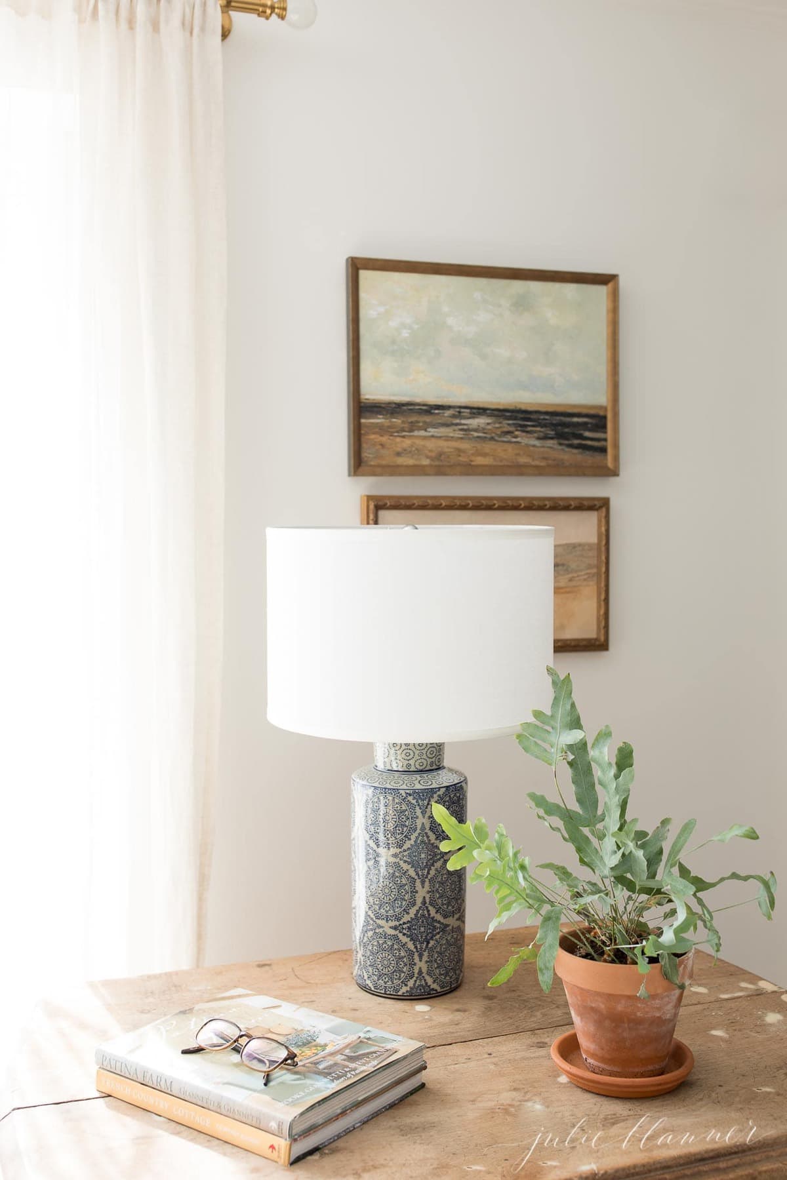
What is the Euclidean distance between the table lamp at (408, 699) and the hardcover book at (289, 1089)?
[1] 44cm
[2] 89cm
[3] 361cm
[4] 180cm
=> 1
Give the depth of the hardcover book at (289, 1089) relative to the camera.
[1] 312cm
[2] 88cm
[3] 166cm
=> 3
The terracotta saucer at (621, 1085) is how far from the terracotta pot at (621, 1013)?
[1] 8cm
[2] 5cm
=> 1
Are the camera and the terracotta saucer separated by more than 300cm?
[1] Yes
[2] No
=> 2
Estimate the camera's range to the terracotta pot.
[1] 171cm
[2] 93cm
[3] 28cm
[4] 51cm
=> 1
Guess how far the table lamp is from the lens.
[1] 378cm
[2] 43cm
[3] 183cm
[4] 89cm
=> 3
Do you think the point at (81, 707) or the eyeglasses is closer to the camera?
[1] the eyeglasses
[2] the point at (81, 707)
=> 1
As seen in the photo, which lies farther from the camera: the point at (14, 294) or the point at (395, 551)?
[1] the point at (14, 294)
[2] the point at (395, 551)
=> 1
